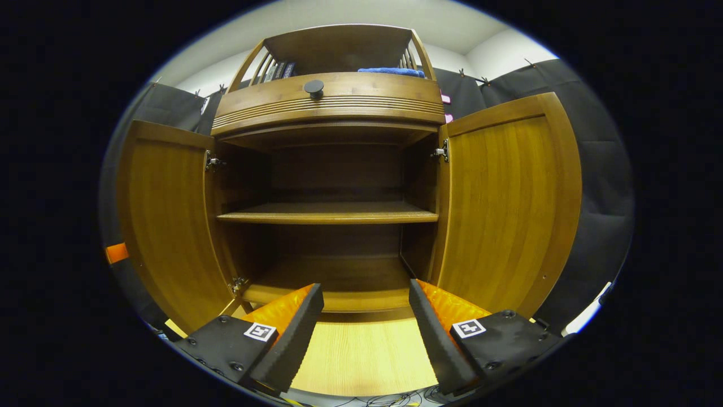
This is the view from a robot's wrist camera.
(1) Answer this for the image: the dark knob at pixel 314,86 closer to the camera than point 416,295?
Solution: no
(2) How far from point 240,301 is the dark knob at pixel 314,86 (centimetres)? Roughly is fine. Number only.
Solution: 65
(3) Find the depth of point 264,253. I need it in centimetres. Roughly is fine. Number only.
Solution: 60
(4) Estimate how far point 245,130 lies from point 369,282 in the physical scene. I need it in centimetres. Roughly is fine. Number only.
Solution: 63
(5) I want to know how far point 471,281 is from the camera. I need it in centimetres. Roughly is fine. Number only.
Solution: 27
